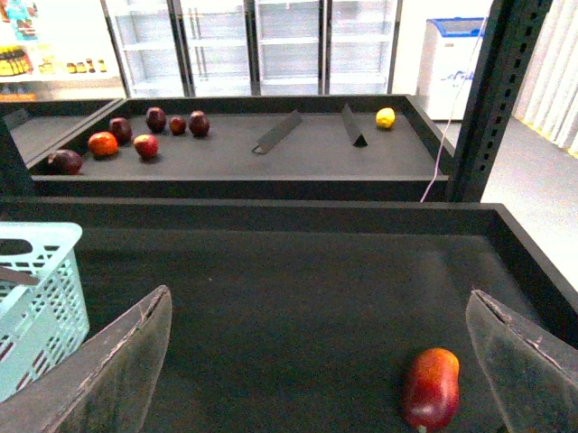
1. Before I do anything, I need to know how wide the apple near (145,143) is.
2.7 in
